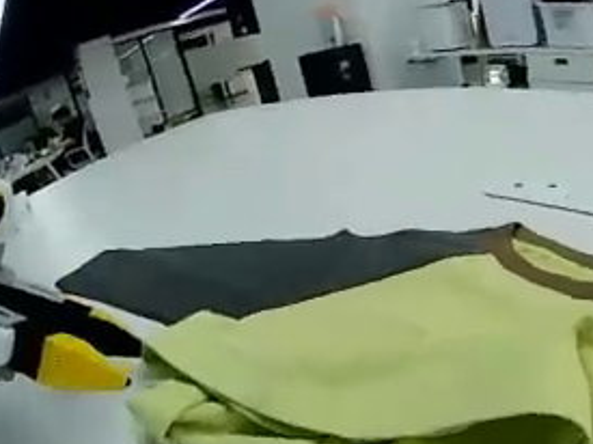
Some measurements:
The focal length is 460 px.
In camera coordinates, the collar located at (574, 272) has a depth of 24.8 centimetres.
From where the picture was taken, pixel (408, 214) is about 40.0 centimetres away.
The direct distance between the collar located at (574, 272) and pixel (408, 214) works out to 17.3 centimetres.
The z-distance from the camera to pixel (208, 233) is 48.7 centimetres.
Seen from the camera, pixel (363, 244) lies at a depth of 35.9 centimetres.
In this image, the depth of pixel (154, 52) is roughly 580.4 centimetres.
